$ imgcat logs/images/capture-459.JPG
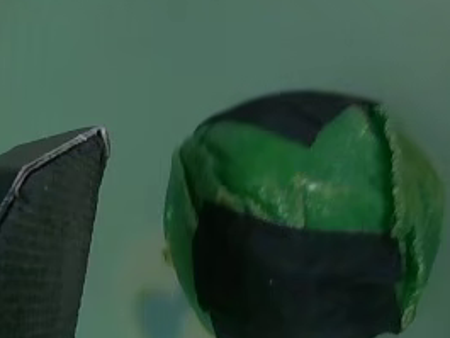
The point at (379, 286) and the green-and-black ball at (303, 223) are 0.022 metres apart.
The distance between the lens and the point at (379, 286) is 0.136 metres.
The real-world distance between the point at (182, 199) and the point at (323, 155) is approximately 0.031 metres.
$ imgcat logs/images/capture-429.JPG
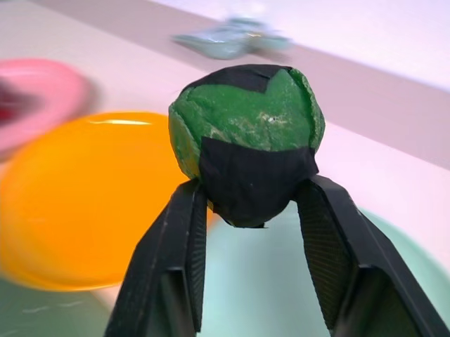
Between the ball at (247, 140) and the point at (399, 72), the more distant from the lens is the point at (399, 72).
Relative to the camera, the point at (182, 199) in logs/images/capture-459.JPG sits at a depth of 0.141 metres.
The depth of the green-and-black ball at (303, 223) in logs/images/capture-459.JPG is 0.129 metres.
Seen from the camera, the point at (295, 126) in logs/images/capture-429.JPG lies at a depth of 0.082 metres.
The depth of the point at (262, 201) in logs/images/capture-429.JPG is 0.082 metres.
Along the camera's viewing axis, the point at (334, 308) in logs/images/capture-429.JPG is 0.068 metres out.
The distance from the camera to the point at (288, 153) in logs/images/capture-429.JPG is 0.080 metres.
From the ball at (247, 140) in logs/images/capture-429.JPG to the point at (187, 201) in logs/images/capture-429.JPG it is 0.024 metres.
